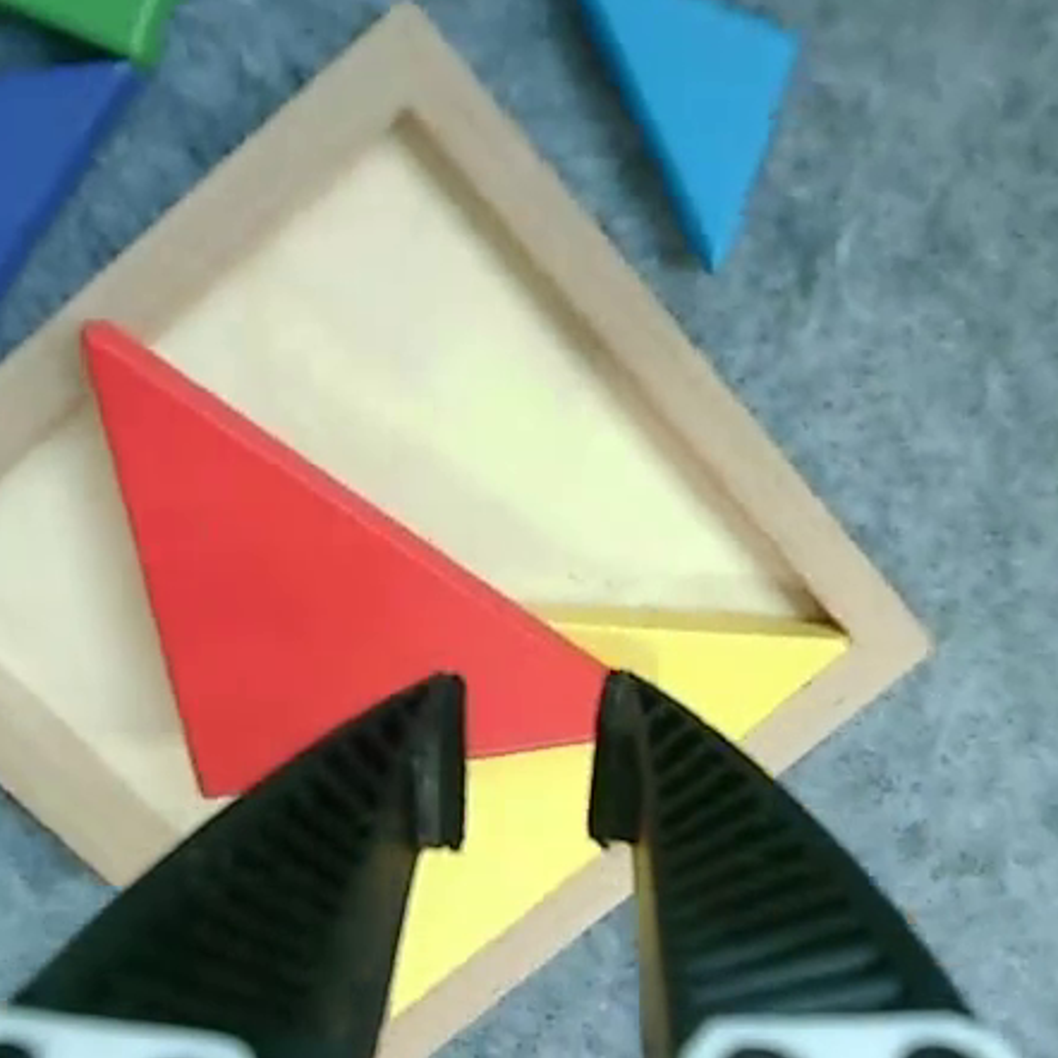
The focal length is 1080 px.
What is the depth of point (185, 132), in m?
0.153
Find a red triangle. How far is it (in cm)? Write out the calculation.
Location: (300, 604)
Edge pixels: (189, 747), (362, 498)
Size in pixels = √((362 - 189)² + (747 - 498)²) = 303 px
Real size ≈ 4.5 cm
Distance from the camera = focal length · real size / size in pixels = 1080 · 4.5 / 303 = 16.0 cm
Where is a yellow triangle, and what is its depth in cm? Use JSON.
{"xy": [731, 669], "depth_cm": 16.4}
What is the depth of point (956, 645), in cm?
17.7
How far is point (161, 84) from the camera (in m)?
0.152
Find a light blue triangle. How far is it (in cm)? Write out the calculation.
Location: (700, 65)
Edge pixels: (632, 114), (793, 39)
Size in pixels = √((793 - 632)² + (114 - 39)²) = 178 px
Real size ≈ 2.4 cm
Distance from the camera = focal length · real size / size in pixels = 1080 · 2.4 / 178 = 14.6 cm
